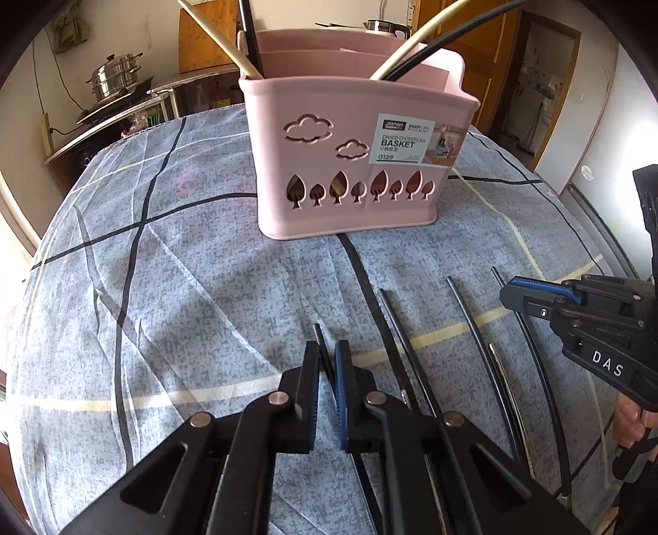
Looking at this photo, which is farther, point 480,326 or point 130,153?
point 130,153

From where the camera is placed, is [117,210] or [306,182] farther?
[117,210]

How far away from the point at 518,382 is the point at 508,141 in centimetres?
368.3

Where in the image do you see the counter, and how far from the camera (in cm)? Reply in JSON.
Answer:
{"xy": [164, 267], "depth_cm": 15.3}

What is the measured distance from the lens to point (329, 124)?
116 mm

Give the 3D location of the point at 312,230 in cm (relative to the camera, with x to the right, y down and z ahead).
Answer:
(-0.9, -3.7, 17.5)

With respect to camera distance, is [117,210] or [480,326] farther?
[117,210]

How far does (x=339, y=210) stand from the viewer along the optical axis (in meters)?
0.169

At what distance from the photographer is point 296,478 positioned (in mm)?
92

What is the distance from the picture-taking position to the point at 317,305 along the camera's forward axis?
0.144 meters

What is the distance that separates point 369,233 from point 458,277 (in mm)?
72

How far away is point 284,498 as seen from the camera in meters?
0.085

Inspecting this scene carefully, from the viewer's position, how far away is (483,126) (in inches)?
50.37

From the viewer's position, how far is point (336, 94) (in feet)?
0.327

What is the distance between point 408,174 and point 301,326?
0.396 feet

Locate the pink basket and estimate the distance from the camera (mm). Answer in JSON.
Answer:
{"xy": [353, 164], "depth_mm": 141}

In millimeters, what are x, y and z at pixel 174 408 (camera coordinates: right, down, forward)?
(-79, 66, 104)

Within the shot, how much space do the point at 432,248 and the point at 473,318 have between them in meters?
0.060

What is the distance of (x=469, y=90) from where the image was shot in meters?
1.029
